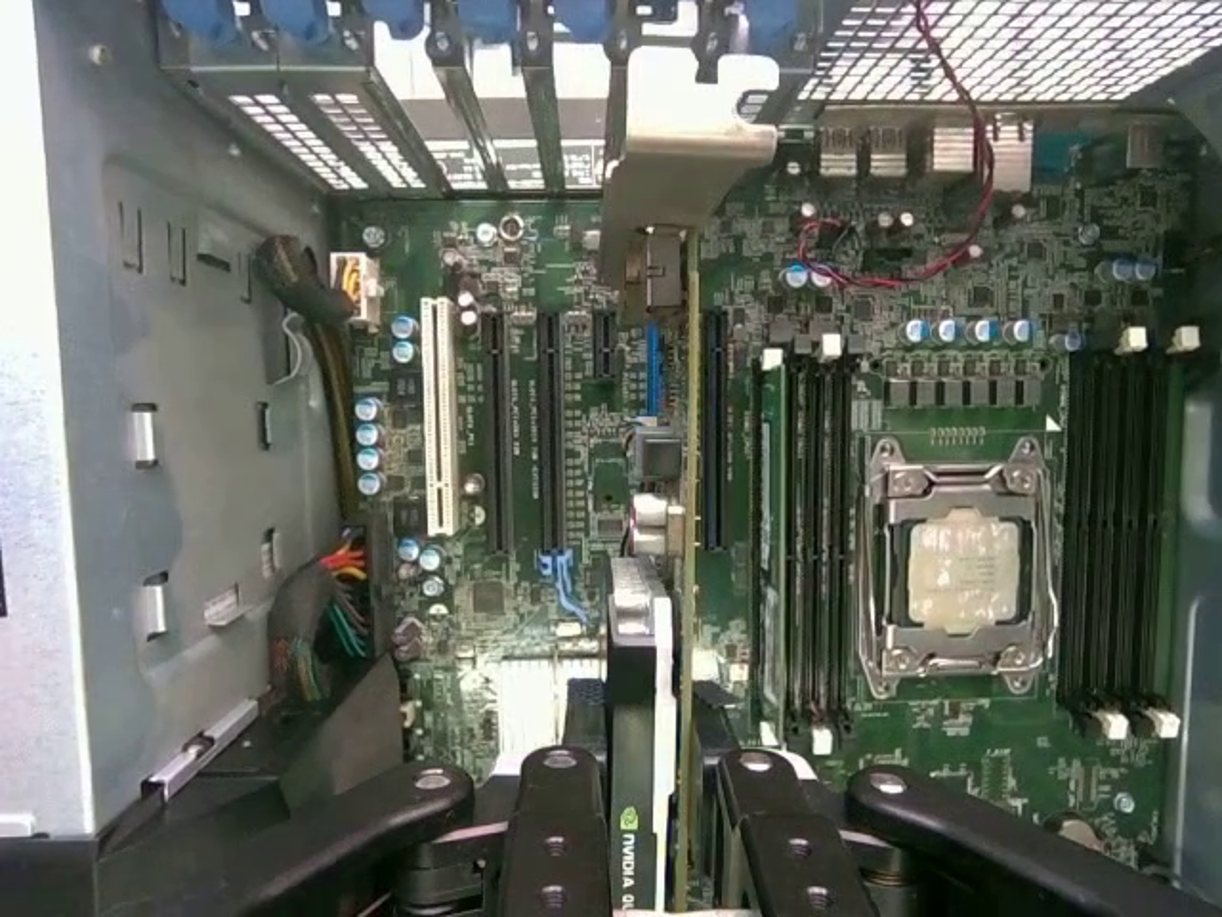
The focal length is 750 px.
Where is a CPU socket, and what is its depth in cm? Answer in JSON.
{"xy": [957, 600], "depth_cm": 28.8}
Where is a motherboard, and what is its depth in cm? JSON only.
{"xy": [936, 467], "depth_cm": 28.7}
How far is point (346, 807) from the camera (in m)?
0.091
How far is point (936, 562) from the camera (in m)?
0.286
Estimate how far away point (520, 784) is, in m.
0.099
